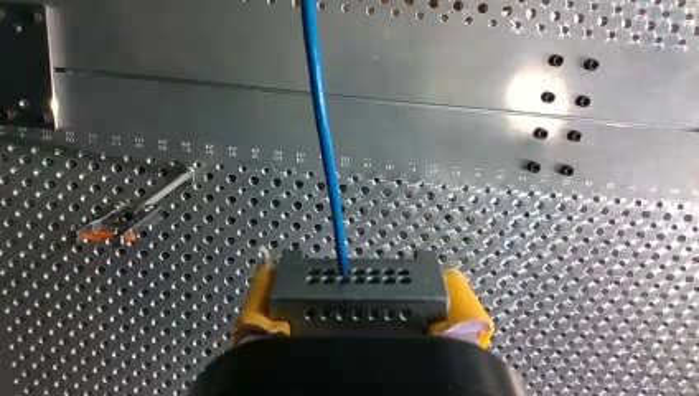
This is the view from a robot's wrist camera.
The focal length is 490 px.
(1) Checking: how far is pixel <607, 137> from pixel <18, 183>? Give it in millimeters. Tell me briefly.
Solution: 521 millimeters
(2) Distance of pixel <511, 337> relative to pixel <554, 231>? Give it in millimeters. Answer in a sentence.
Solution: My estimate is 116 millimeters.
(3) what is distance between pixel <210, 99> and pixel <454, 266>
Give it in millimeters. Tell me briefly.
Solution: Just about 267 millimeters.
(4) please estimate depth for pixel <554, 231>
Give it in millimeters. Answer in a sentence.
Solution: That's 462 millimeters.
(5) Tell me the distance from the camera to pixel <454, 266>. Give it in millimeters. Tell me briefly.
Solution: 472 millimeters.
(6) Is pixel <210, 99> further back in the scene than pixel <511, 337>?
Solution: no
